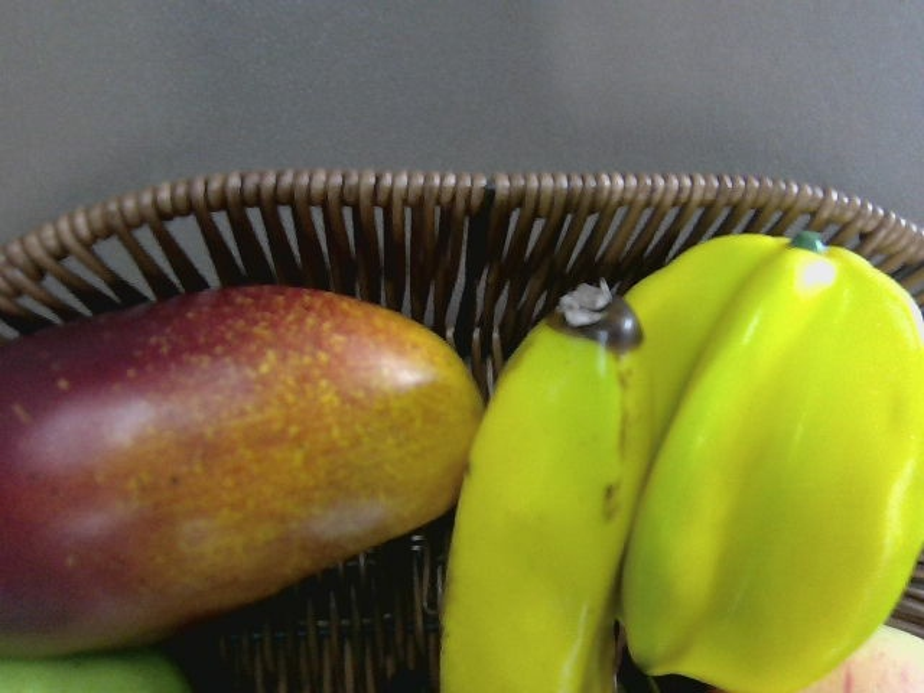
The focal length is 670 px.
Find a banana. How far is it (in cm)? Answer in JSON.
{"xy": [563, 441], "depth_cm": 11.1}
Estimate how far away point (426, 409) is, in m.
0.128
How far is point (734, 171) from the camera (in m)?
0.193
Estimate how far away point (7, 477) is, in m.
0.103
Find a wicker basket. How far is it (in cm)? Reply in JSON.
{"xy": [472, 253], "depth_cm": 15.3}
